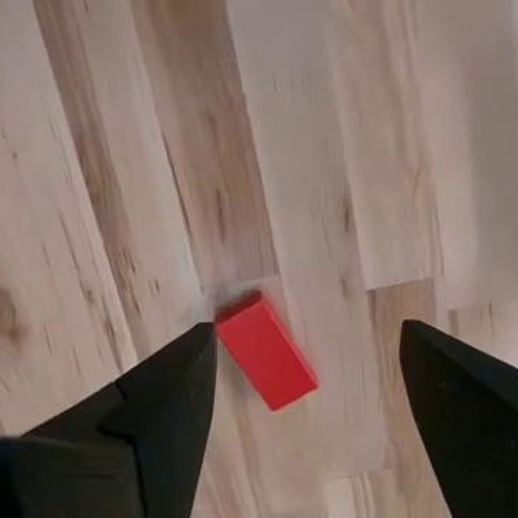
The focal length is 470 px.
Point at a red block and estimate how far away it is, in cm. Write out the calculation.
Pixel: (269, 359)
Edge pixels: (235, 306), (296, 399)
Apparent size = sqrt((296 - 235)**2 + (399 - 306)**2) = 111 px
Real size ~ 6.2 cm
Depth = focal length * real size / apparent size = 470 * 6.2 / 111 = 26.3 cm
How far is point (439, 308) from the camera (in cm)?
26.0
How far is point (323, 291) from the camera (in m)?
0.254
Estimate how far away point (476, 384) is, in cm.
7.4
